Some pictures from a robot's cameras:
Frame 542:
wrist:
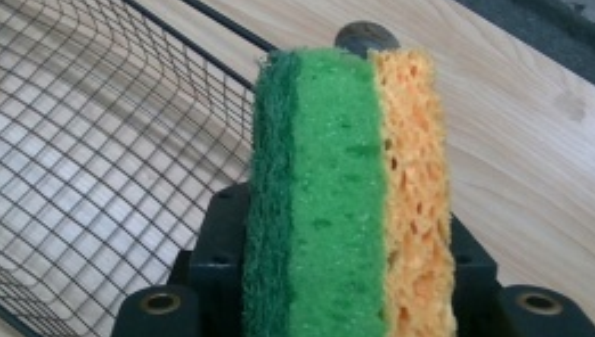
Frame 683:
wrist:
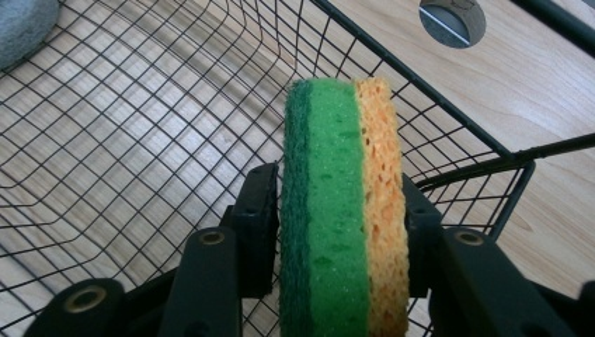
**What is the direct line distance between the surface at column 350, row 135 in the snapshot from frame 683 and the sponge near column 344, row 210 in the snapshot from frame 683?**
around 1.8 centimetres

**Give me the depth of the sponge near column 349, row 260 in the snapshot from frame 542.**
around 6.3 centimetres

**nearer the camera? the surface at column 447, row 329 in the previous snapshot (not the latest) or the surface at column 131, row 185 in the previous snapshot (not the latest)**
the surface at column 447, row 329 in the previous snapshot (not the latest)

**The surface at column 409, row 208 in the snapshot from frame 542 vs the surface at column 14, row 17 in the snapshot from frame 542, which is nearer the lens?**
the surface at column 409, row 208 in the snapshot from frame 542

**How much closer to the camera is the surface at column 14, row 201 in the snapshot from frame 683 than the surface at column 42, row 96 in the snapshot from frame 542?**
14.7 centimetres

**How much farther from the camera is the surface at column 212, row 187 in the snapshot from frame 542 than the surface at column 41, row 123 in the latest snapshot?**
13.6 centimetres

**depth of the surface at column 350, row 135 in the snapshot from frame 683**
around 7.0 centimetres

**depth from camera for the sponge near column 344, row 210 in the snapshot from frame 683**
around 6.4 centimetres

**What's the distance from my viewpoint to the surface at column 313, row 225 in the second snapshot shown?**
around 6.3 centimetres

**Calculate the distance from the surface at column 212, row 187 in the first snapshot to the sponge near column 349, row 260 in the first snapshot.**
around 23.7 centimetres

